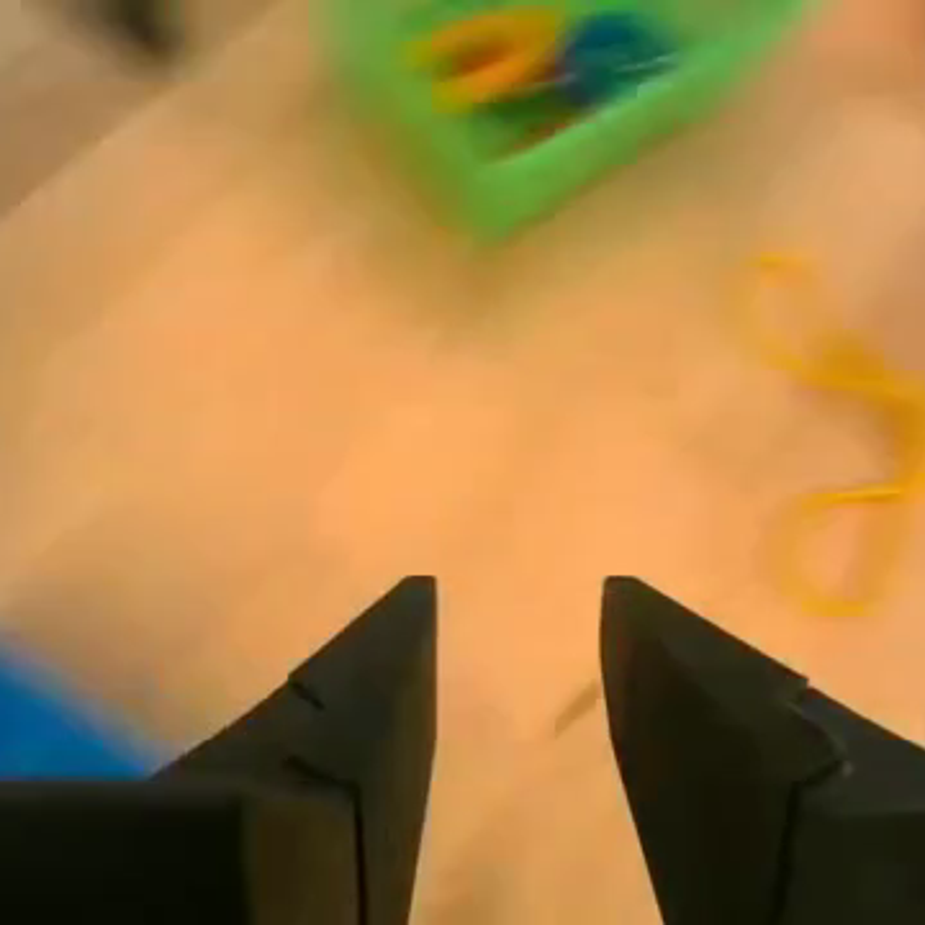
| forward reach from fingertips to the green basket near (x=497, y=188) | 156 mm |
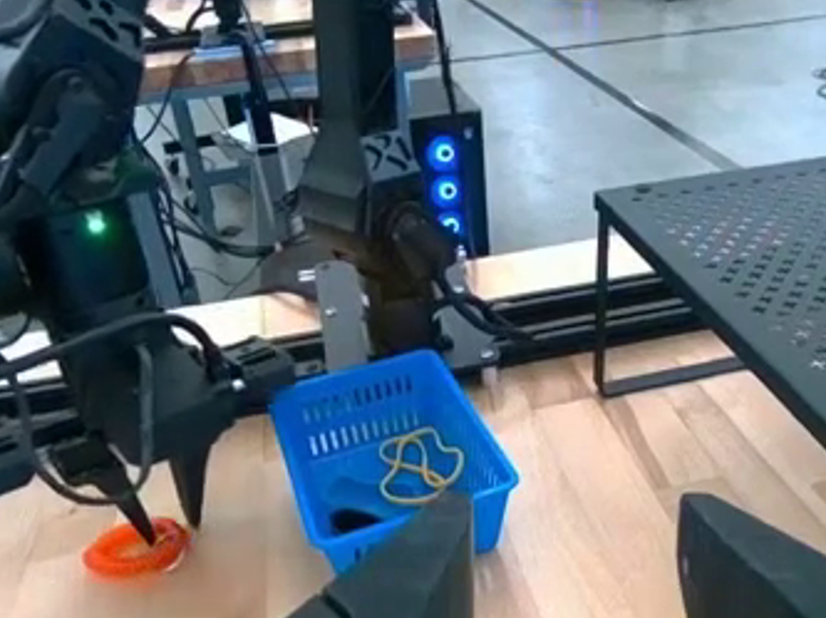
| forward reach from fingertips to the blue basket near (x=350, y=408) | 401 mm |
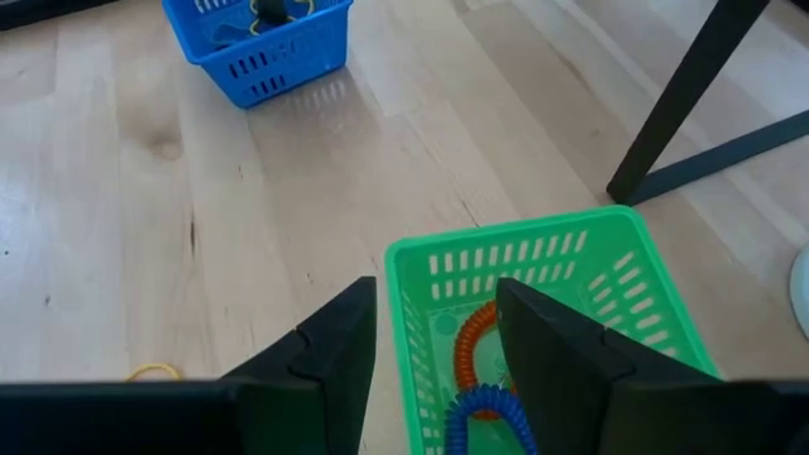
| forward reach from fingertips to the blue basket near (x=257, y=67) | 201 mm |
